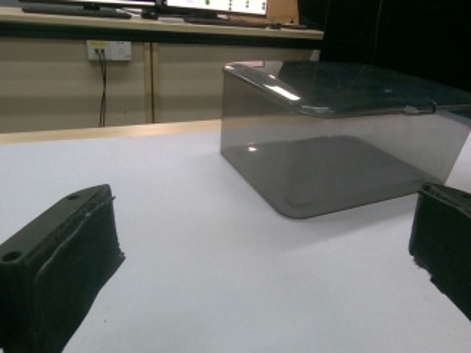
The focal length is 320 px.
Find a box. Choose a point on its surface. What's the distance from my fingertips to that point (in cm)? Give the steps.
Where the fingertips would meet: at (258, 198), depth ≈ 11.4 cm
Box: at (346, 138), depth ≈ 25.3 cm
Forward = object depth - fingertip depth = 25.3 - 11.4 = 13.9 cm
Right of the fingertips ≈ 8.2 cm
Down from the fingertips ≈ -3.8 cm
Distance = √(forward² + right² + down²) = √(13.9² + 8.2² + (-3.8)²) = 16.6 cm
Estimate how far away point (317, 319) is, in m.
0.191
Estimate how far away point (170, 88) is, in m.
1.532
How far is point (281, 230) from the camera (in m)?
0.265
